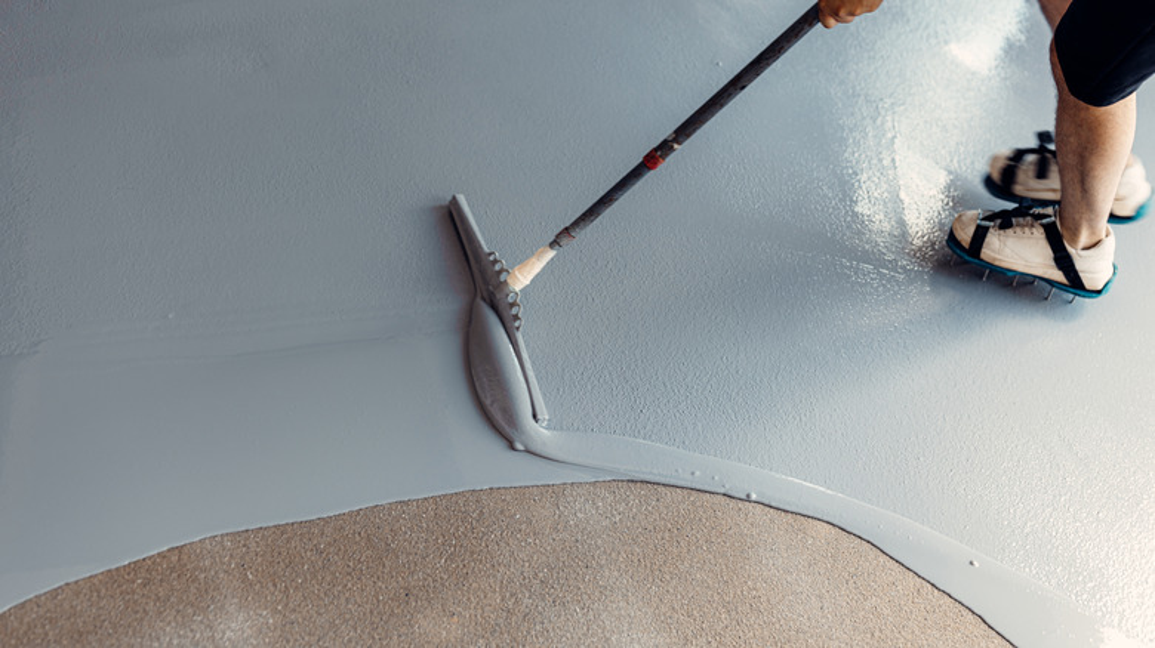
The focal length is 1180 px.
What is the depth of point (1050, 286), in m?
2.137
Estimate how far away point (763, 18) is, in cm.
247.6
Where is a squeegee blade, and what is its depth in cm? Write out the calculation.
Position in the image: (496, 301)
Opposite edges: (458, 194), (538, 422)
Size in pixels = √((538 - 458)² + (422 - 194)²) = 242 px
True size ≈ 38.9 cm
Distance = focal length · true size / size in pixels = 1180 · 38.9 / 242 = 189.7 cm
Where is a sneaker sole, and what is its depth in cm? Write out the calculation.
Position in the image: (1012, 272)
Opposite edges: (946, 246), (1105, 293)
Size in pixels = √((1105 - 946)² + (293 - 246)²) = 166 px
True size ≈ 29.8 cm
Distance = focal length · true size / size in pixels = 1180 · 29.8 / 166 = 211.8 cm
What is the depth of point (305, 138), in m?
2.096
